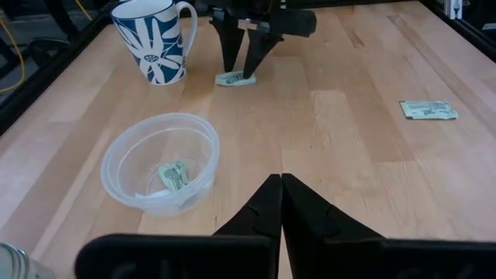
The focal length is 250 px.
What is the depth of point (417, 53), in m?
0.40
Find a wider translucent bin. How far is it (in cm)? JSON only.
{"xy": [124, 155], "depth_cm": 24.5}
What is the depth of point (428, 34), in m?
0.44
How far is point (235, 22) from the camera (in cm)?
36.1
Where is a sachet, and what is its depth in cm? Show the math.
Position in the image: (235, 79)
Edges: (215, 79), (256, 79)
Span in pixels = 256 − 215 = 41 px
Actual span ≈ 6.4 cm
Distance from the camera = focal length × actual span / span in pixels = 250 × 6.4 / 41 = 39.0 cm
